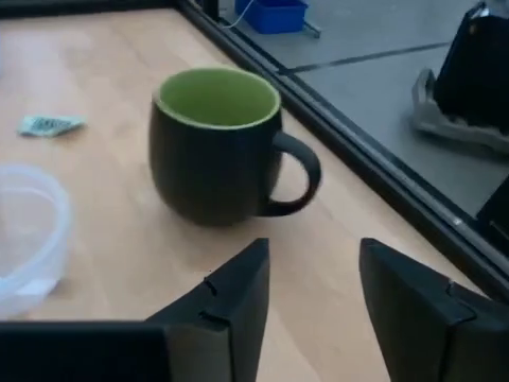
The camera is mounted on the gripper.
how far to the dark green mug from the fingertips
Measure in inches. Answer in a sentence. From the fingertips, the distance to the dark green mug comes to 5.1 inches.
